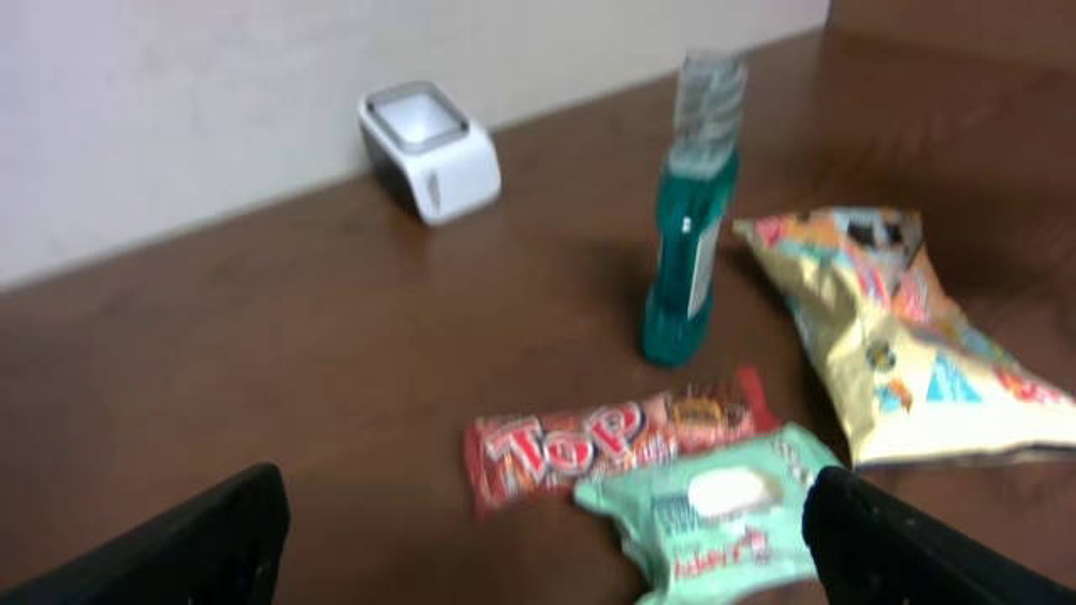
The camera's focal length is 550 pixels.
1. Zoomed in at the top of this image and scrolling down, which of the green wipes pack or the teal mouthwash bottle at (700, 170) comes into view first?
The teal mouthwash bottle.
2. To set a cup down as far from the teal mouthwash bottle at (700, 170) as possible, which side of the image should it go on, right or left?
Left.
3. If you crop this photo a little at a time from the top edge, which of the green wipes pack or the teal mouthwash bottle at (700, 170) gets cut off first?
The teal mouthwash bottle.
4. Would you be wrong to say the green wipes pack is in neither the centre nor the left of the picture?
No.
